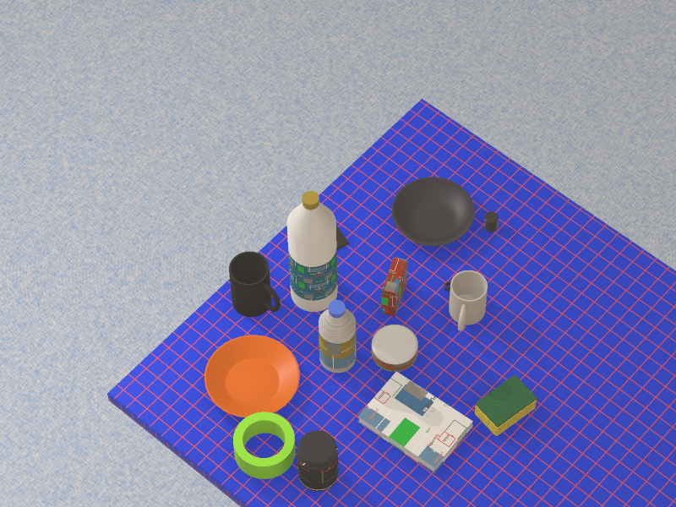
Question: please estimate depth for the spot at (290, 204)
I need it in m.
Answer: about 4.99 metres

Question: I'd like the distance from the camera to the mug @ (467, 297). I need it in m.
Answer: about 3.88 metres

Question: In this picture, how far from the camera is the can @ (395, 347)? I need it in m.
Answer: about 3.79 metres

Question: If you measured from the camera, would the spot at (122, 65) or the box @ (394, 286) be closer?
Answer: the box @ (394, 286)

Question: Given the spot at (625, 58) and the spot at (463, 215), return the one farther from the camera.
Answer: the spot at (625, 58)

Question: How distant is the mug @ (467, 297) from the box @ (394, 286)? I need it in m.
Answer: about 0.16 metres

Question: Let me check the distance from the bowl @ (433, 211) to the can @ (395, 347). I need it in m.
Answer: about 0.33 metres

